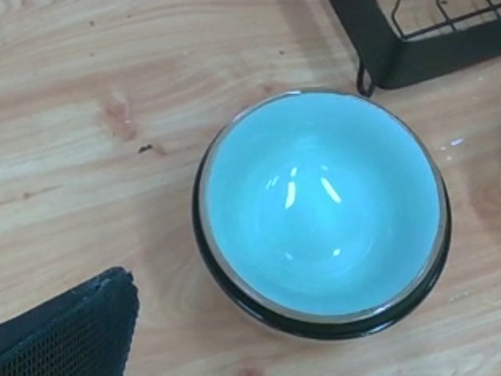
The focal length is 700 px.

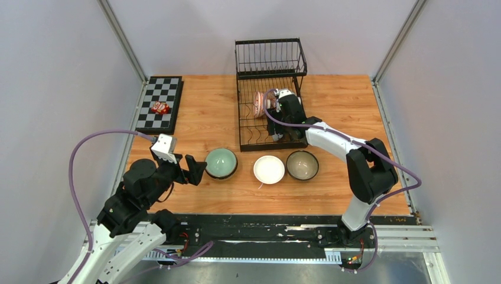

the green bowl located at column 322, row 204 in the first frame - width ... 0.12 m.
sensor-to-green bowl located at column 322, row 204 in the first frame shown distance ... 0.38 m.
